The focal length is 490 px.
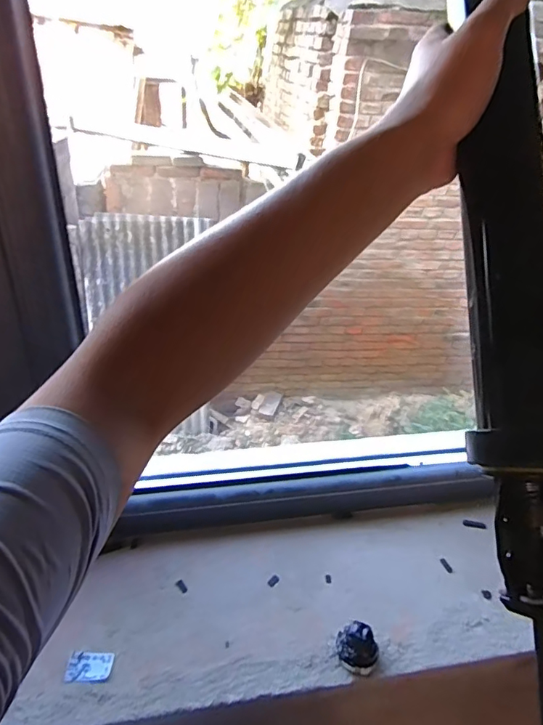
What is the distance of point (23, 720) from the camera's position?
518 millimetres

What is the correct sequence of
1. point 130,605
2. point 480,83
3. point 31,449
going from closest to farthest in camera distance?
point 31,449 → point 480,83 → point 130,605

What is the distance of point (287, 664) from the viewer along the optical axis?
1.914 ft

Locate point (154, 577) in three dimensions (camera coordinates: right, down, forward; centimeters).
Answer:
(-15.9, 29.3, 66.3)

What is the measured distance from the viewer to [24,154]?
417 millimetres

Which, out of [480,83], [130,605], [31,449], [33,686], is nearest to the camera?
[31,449]

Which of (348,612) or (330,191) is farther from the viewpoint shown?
(348,612)

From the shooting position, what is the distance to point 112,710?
1.745 feet

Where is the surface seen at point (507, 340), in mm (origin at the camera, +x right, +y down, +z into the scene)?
(142, -13, 293)

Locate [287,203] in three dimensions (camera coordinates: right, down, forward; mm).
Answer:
(10, -100, 308)

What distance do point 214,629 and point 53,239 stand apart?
0.49 m

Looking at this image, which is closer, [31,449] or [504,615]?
[31,449]

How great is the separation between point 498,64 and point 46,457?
342mm

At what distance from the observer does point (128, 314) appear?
0.974 ft

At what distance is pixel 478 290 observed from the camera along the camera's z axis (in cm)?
30.5

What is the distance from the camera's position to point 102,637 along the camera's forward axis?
598 mm

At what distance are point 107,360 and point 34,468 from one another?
0.08 m

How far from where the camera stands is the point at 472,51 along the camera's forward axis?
0.942 ft

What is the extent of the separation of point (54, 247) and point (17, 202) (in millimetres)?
51

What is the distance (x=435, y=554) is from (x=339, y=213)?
604 millimetres

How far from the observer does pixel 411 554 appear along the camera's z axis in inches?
28.85

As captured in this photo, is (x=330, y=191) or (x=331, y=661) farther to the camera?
(x=331, y=661)

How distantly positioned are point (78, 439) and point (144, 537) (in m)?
0.50
